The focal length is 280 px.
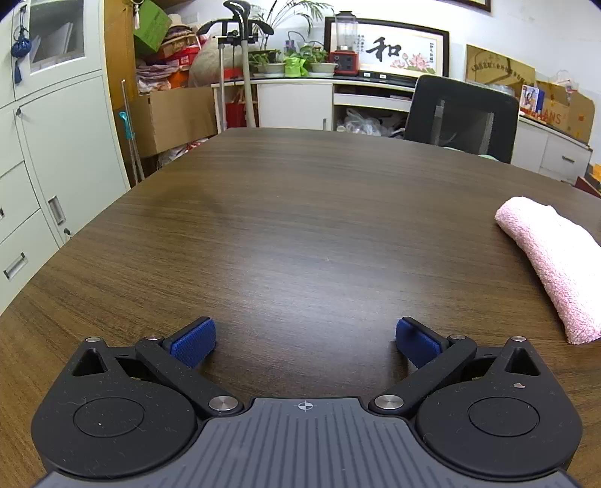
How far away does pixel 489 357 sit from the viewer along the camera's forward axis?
0.081m

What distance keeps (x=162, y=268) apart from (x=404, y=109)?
1.369m

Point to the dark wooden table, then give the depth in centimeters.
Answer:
[282,225], 23.1 centimeters

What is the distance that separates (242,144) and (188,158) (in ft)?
0.297

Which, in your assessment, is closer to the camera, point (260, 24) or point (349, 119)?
point (260, 24)

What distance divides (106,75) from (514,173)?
123.6 centimetres

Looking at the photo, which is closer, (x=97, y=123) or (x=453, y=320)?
(x=453, y=320)

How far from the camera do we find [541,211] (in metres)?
0.204

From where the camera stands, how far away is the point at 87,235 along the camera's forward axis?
224 millimetres

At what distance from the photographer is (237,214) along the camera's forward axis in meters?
0.246

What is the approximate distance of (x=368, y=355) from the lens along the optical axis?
0.452ft

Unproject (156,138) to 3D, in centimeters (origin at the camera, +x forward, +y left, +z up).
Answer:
(109.4, 71.6, 54.6)

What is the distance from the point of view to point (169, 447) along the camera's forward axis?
0.137ft

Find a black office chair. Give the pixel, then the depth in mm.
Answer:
[462, 116], 830 mm

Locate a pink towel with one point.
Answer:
[552,258]

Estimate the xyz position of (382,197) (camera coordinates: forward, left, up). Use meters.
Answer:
(0.274, -0.075, 0.058)

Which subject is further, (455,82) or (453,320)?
(455,82)

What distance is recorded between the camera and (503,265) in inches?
7.60

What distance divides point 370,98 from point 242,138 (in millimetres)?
1036

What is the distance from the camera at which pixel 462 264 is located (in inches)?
7.63
